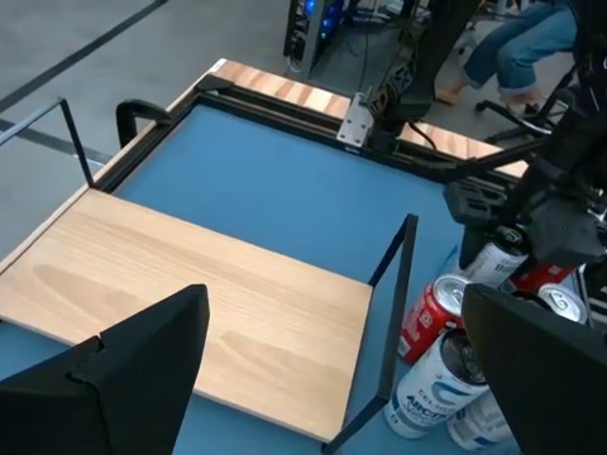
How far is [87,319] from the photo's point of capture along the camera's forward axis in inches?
17.10

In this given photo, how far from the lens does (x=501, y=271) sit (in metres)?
0.463

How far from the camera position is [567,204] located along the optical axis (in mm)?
402

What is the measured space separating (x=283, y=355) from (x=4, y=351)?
308 mm

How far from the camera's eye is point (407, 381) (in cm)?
41.7

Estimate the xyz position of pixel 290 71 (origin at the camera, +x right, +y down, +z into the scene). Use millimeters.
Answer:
(-83, -966, 2539)

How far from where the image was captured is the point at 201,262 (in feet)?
1.679

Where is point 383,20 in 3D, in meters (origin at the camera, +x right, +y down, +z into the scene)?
(0.645, -1.663, 3.300)

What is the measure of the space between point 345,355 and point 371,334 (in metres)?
0.091

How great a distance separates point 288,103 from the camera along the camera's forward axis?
86.8 centimetres

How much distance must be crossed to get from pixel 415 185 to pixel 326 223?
0.219 m

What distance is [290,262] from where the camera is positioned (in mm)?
539

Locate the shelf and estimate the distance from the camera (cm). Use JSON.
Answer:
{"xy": [257, 303], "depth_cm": 48.7}

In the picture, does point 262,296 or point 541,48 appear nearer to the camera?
point 262,296

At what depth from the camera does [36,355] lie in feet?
1.454

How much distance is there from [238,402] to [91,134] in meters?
1.740

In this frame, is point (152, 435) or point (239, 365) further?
point (239, 365)
